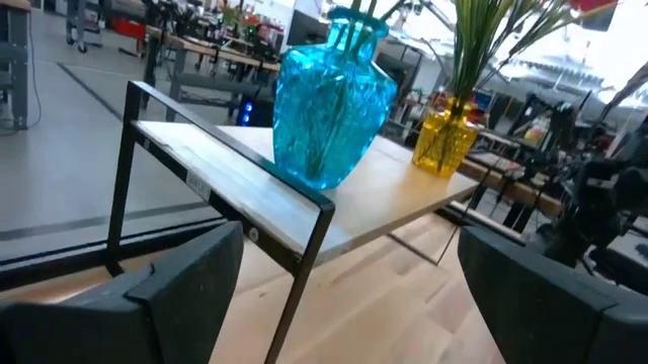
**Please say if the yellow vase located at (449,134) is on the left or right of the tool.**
right

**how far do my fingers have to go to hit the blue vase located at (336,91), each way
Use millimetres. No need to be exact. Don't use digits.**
four millimetres left, thirty-nine millimetres up and one hundred twenty-nine millimetres forward

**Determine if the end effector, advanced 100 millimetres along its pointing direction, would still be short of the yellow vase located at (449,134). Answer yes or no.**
yes

